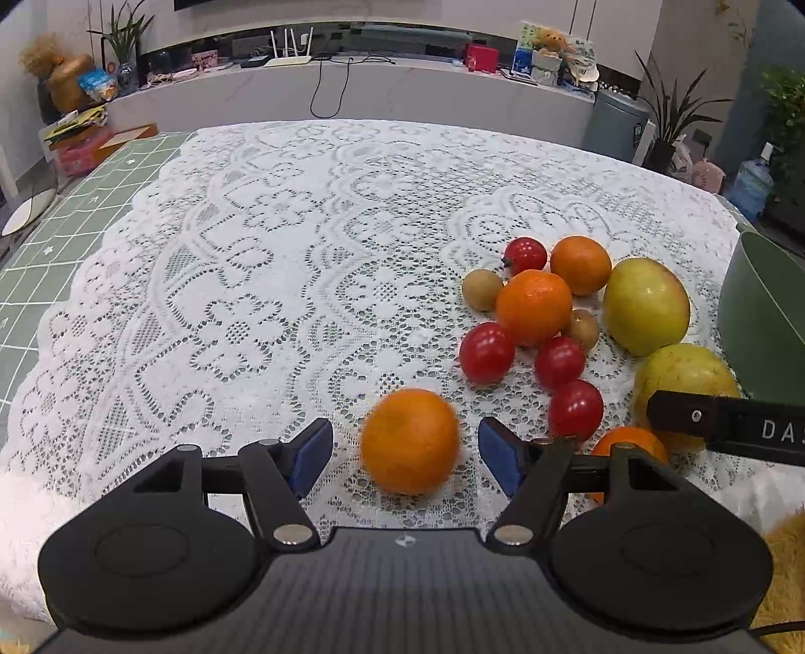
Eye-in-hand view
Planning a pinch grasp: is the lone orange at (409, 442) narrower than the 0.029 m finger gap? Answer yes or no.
no

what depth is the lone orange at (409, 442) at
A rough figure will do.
14 cm

